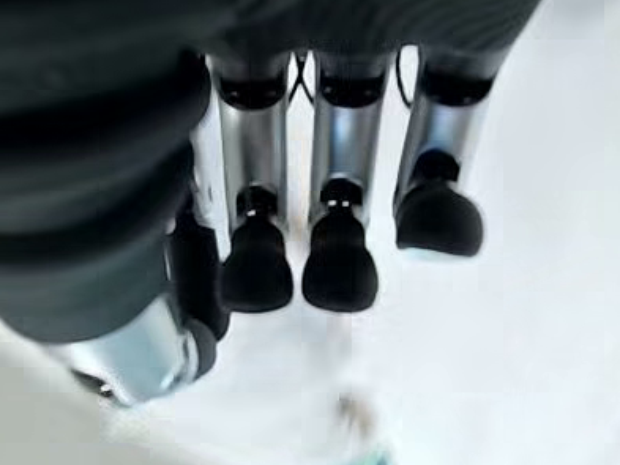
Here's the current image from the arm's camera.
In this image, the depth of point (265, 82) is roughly 12 cm.
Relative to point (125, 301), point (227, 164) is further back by 4 cm.
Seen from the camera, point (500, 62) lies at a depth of 11 cm.
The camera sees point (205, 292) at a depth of 15 cm.
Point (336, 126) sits 12 cm from the camera.
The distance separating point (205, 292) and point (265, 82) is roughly 7 cm.
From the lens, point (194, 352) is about 14 cm away.
